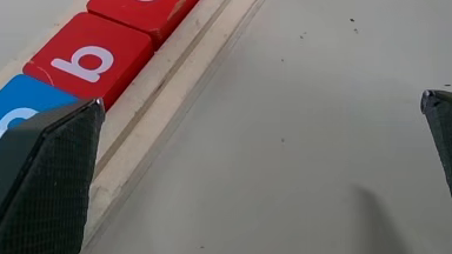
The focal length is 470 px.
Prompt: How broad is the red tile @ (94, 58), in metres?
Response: 0.030 metres

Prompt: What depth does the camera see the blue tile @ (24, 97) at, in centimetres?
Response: 13.2 centimetres

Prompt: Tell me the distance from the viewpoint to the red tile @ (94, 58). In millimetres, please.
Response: 143 millimetres

